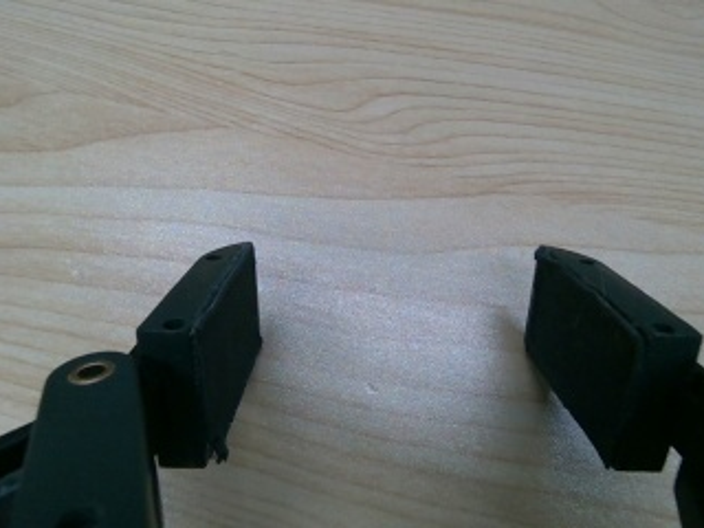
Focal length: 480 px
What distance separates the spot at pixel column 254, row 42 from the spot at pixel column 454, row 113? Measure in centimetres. 7.4 centimetres
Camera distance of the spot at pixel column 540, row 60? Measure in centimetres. 15.6 centimetres
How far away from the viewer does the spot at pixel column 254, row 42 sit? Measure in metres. 0.167 metres
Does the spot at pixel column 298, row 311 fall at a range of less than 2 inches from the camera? No
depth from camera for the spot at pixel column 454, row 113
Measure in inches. 6.0 inches
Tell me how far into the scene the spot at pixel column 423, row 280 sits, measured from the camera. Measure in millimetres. 132 millimetres
